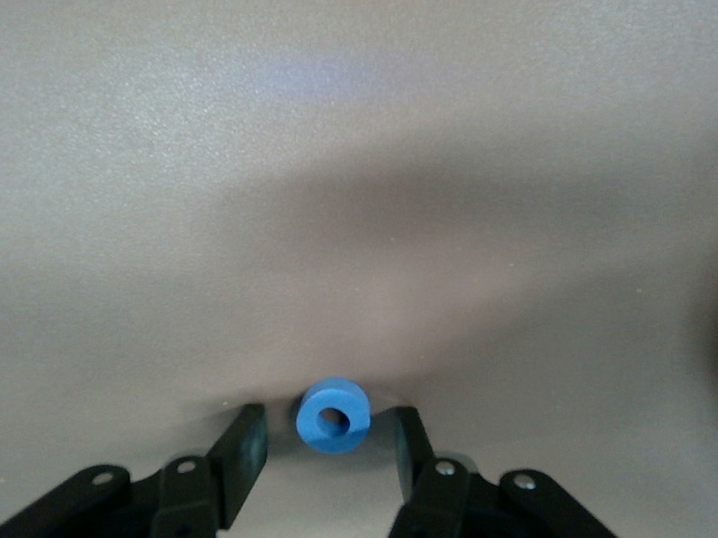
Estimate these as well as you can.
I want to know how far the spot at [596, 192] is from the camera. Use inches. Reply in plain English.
The spot at [596, 192] appears at a camera distance of 5.3 inches.
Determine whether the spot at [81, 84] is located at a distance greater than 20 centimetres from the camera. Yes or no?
No
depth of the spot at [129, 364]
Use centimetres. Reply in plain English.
Looking through the camera, the spot at [129, 364] is about 14.7 centimetres away.
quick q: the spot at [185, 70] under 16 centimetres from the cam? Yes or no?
Yes
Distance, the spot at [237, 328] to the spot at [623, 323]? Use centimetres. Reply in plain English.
Going straight from the spot at [237, 328] to the spot at [623, 323] covers 12.9 centimetres.
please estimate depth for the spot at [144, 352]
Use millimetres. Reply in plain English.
The spot at [144, 352] lies at roughly 146 millimetres from the camera.
